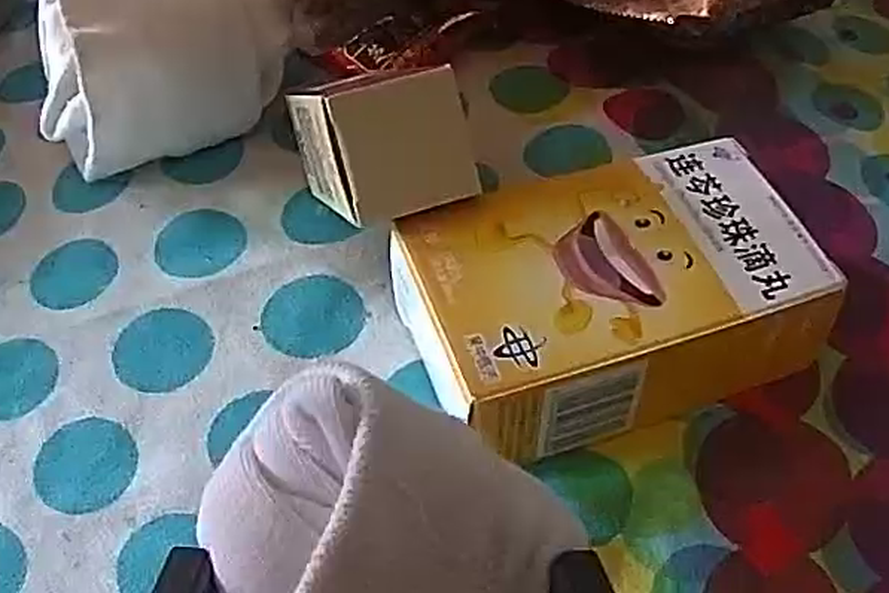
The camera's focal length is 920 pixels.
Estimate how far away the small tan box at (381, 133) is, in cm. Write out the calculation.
Real size ≈ 3.1 cm
Opposite edges: (366, 72), (402, 217)
Size in the image = √((402 - 366)² + (217 - 72)²) = 149 px
Depth = focal length × real size / size in the image = 920 × 3.1 / 149 = 19.1 cm
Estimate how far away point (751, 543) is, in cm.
17.3
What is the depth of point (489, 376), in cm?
16.8
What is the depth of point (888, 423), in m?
0.187
